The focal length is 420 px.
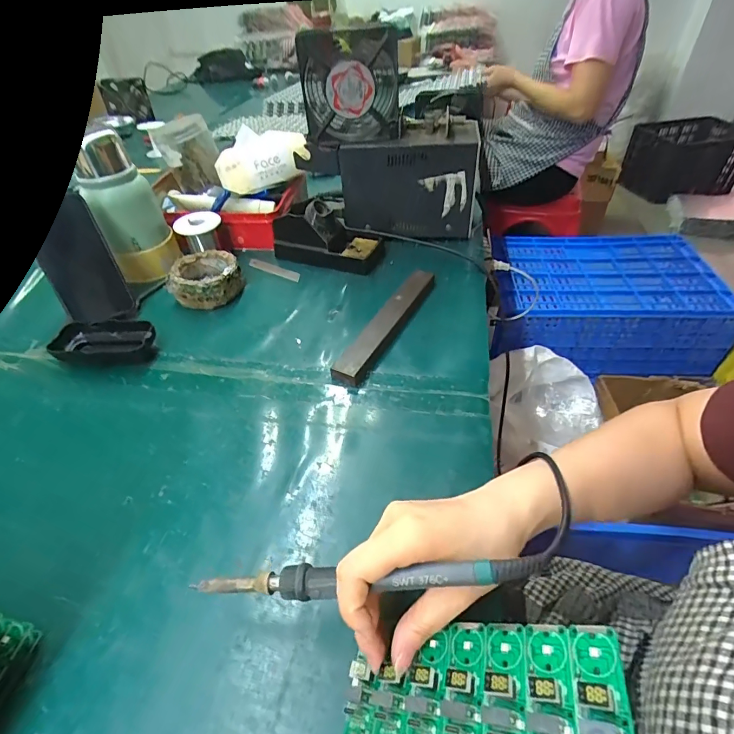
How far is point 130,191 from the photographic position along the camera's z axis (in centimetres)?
53.0

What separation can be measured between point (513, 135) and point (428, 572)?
52.10 inches

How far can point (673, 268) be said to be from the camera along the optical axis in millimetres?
1118

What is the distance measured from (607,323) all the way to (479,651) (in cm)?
96.4

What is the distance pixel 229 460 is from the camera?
1.234 ft

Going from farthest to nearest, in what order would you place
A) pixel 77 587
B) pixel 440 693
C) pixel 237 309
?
pixel 237 309, pixel 77 587, pixel 440 693

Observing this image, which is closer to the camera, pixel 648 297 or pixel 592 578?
pixel 592 578

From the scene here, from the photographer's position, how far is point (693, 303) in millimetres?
1016

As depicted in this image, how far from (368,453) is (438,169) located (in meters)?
0.390

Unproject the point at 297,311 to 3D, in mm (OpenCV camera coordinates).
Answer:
(-87, -69, 522)

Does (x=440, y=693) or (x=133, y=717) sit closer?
(x=440, y=693)

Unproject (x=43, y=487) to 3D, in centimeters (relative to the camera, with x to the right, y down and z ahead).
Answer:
(-27.9, 10.4, 35.9)

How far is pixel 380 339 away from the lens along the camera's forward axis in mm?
470

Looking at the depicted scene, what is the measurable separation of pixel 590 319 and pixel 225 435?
0.915m

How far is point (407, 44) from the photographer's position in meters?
1.536

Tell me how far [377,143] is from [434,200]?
0.107 m

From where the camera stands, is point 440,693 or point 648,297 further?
point 648,297

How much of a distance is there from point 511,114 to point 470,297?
3.133 ft

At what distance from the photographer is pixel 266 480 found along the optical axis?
14.09 inches

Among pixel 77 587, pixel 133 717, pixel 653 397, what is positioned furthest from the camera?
pixel 653 397

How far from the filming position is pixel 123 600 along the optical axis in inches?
11.66

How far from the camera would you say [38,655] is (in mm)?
272

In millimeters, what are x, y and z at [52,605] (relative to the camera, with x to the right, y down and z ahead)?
(-220, 167, 292)
